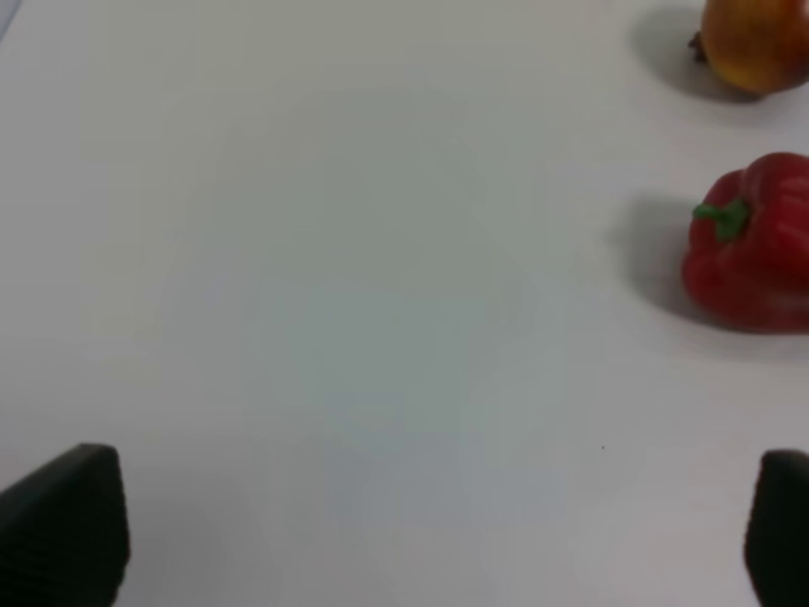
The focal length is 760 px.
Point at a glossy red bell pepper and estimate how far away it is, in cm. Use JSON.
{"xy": [746, 266], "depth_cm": 31.0}
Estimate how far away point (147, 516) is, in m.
0.302
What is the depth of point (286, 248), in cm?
36.2
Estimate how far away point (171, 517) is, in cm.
30.2
